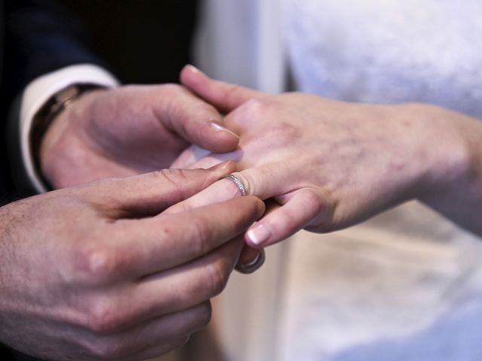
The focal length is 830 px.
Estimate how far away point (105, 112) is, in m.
0.422
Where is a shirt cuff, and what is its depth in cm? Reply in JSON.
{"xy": [43, 95], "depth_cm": 46.4}
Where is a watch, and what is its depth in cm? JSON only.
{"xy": [49, 118], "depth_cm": 47.0}
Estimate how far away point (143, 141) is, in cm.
41.8
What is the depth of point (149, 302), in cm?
30.3
